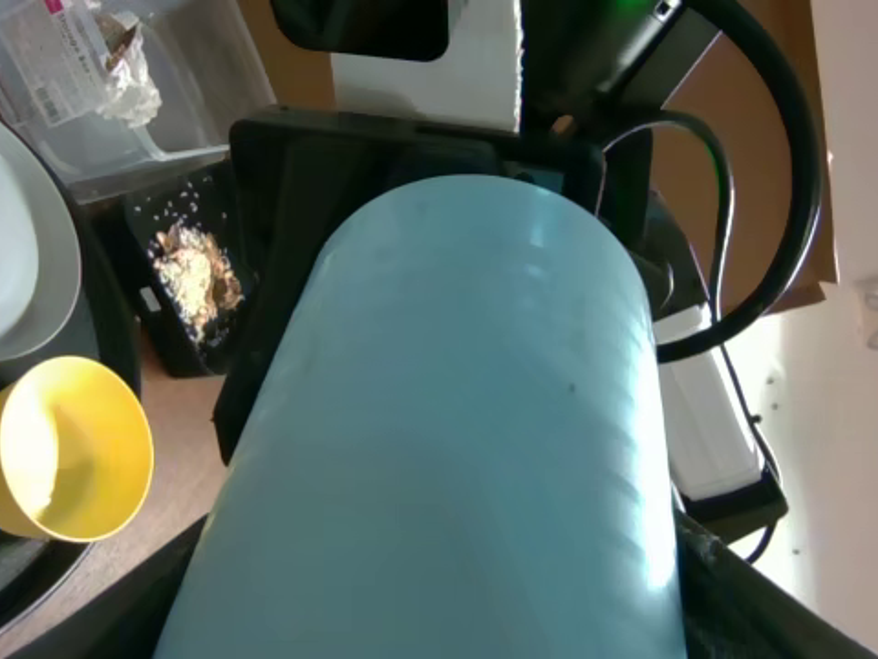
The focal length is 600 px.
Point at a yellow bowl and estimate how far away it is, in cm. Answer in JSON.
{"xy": [57, 449], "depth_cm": 41.2}
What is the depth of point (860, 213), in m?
2.204
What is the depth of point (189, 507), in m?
0.537
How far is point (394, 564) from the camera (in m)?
0.063
